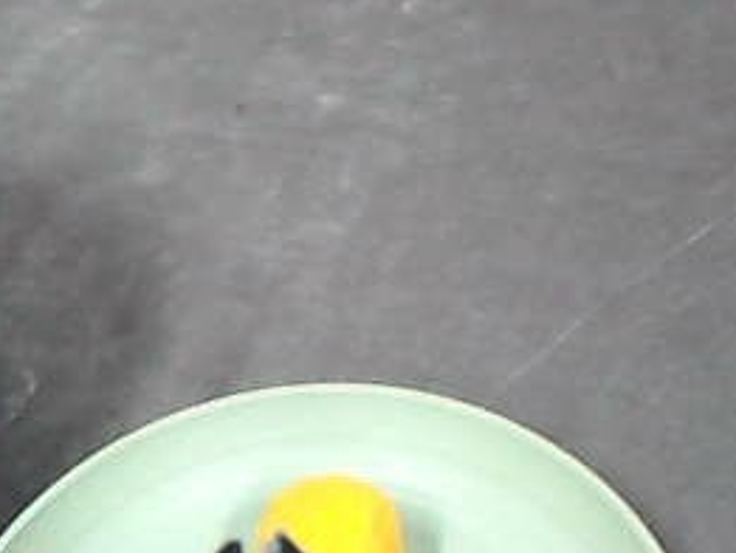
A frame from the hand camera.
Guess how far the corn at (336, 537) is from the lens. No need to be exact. roughly 34 cm
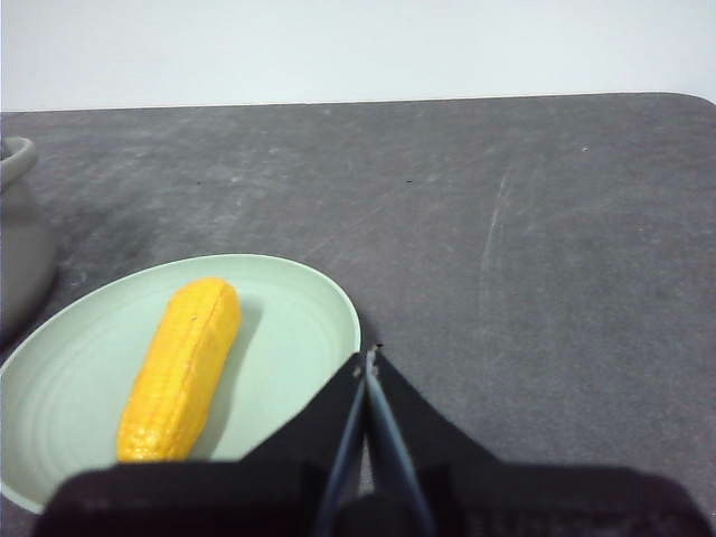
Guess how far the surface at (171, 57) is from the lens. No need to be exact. roughly 76 cm
